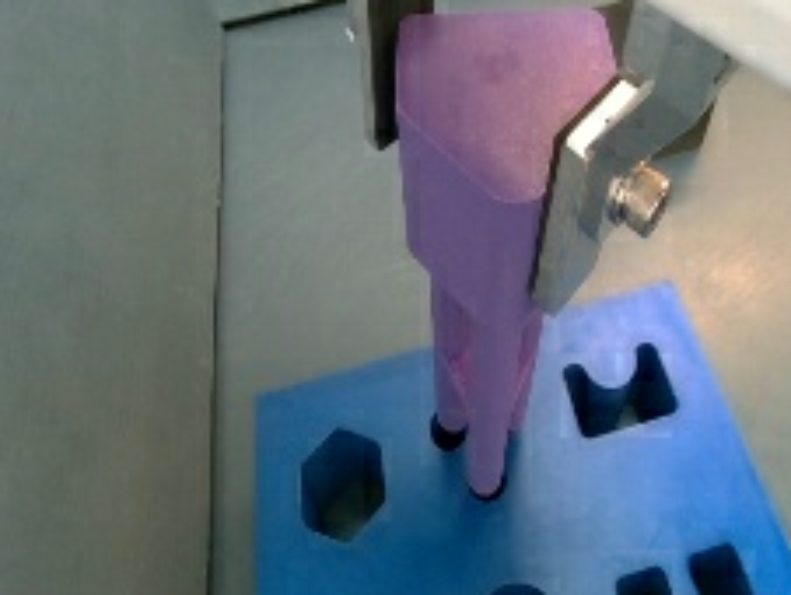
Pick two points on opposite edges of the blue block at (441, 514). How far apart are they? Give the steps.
Actual size ≈ 23.6 cm
Endpoints: (257, 514), (775, 514)
Apparent size = 775 - 257 = 518 px
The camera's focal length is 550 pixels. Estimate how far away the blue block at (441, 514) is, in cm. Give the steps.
Depth = focal length * actual size / apparent size = 550 * 23.6 / 518 = 25.1 cm
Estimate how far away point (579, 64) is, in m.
0.144
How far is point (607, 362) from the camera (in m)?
0.282
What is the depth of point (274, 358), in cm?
35.4
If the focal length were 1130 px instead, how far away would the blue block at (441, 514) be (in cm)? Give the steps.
Depth = focal length * actual size / apparent size = 1130 * 23.6 / 518 = 51.5 cm
